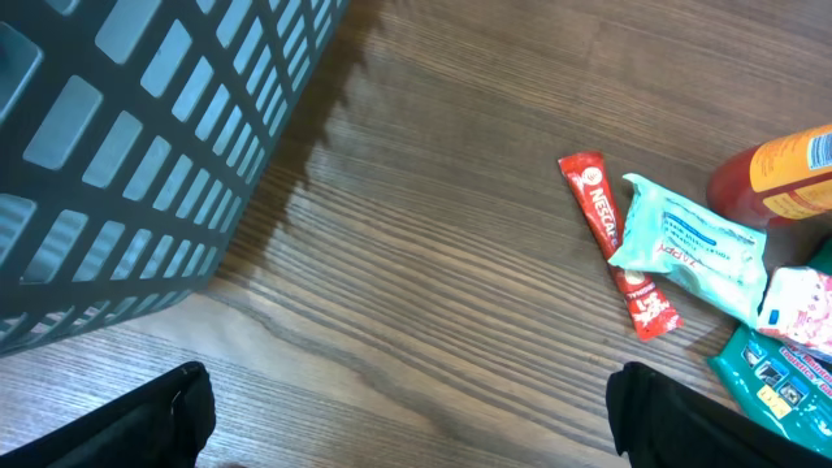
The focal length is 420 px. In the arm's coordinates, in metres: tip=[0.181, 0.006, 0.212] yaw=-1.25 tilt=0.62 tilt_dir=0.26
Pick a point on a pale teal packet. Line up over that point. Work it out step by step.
Pale teal packet: at (683, 241)
Spot straight below the gripper: (401, 328)
Offset right in the image ≈ 0.204 m
Offset up in the image ≈ 0.066 m
Image right, in the arm's axes = (cos(yaw), sin(yaw)) = (cos(-1.25), sin(-1.25)) = (0.315, -0.949)
Image up, in the arm's axes = (-sin(yaw), cos(yaw)) = (0.949, 0.315)
Move = offset right * image right + offset up * image up = 0.204 * (0.315, -0.949) + 0.066 * (0.949, 0.315) = (0.127, -0.173) m
Target = tip + move = (0.181, 0.006) + (0.127, -0.173) = (0.308, -0.167) m
Length of the move = sqrt(0.127^2 + (-0.173)^2) = 0.215 m
Already lined up (within 0.02 m)? 0.215 >= 0.02, so no
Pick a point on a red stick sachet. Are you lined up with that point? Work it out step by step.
Red stick sachet: at (598, 213)
Spot straight below the gripper: (401, 328)
Offset right in the image ≈ 0.153 m
Offset up in the image ≈ 0.090 m
Image right, in the arm's axes = (cos(yaw), sin(yaw)) = (cos(-1.25), sin(-1.25)) = (0.315, -0.949)
Image up, in the arm's axes = (-sin(yaw), cos(yaw)) = (0.949, 0.315)
Move = offset right * image right + offset up * image up = 0.153 * (0.315, -0.949) + 0.090 * (0.949, 0.315) = (0.134, -0.117) m
Target = tip + move = (0.181, 0.006) + (0.134, -0.117) = (0.315, -0.111) m
Length of the move = sqrt(0.134^2 + (-0.117)^2) = 0.178 m
Lined up (within 0.02 m)? 0.178 >= 0.02, so no
